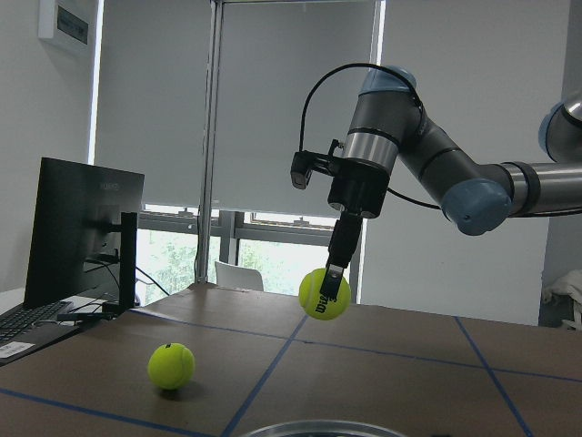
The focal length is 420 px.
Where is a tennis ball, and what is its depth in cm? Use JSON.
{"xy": [170, 366], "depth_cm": 62.0}
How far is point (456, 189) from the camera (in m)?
0.576
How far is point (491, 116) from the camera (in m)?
2.256
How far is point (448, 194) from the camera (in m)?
0.584
